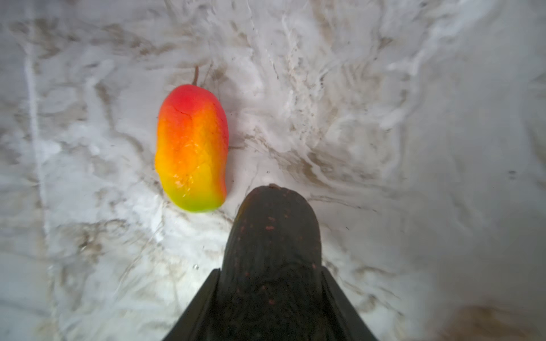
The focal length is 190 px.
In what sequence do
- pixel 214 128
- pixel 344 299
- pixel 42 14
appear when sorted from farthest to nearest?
pixel 42 14 → pixel 214 128 → pixel 344 299

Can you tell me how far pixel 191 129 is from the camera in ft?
0.38

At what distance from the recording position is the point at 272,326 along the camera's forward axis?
67mm

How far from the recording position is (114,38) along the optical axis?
0.17 meters

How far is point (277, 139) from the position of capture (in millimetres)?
156

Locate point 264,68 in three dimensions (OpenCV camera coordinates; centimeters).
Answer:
(-0.4, -7.8, 16.1)

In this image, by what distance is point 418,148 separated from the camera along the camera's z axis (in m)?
0.15

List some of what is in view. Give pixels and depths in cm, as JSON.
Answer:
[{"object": "mango", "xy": [192, 147], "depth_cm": 11.4}]

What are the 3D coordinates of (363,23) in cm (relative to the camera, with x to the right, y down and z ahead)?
(8.0, -11.4, 16.2)

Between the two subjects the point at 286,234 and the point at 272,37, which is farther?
the point at 272,37

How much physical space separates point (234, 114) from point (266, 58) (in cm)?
5.2

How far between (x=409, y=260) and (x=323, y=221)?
0.07 m

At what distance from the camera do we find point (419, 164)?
0.15m

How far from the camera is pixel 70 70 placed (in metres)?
0.17

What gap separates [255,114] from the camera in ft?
0.52

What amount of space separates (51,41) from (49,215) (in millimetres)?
141

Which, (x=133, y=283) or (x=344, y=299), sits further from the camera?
(x=133, y=283)

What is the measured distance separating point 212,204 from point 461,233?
18.8 cm
